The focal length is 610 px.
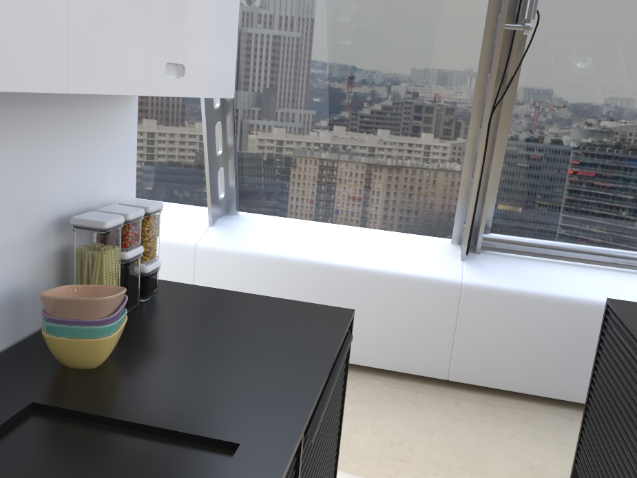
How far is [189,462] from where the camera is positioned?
47.2 inches

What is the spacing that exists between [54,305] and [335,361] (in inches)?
31.2

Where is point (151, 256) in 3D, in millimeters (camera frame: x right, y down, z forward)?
(-540, 57, 1976)

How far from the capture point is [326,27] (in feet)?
11.0

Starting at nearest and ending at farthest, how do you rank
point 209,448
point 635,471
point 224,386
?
point 209,448
point 224,386
point 635,471

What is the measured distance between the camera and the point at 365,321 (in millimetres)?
3476

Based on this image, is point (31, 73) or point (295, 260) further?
point (295, 260)

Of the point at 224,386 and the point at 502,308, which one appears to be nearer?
the point at 224,386

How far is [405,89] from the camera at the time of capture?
134 inches

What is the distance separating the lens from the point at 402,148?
11.7 feet

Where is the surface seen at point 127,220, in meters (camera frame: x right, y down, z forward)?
(-0.56, -0.06, 1.78)

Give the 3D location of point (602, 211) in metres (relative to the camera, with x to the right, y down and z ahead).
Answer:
(1.62, -0.16, 3.50)

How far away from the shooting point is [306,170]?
379cm

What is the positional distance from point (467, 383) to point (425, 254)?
2.59ft

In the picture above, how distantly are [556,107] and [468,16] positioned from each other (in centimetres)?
68

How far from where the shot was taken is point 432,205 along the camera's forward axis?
371cm

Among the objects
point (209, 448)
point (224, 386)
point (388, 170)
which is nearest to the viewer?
point (209, 448)

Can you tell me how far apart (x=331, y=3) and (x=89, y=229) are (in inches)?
84.6

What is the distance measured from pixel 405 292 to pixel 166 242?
4.68 feet

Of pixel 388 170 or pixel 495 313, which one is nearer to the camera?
pixel 495 313

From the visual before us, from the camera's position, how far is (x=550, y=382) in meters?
3.34

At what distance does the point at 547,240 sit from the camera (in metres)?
3.54

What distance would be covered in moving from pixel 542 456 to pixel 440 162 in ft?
5.44
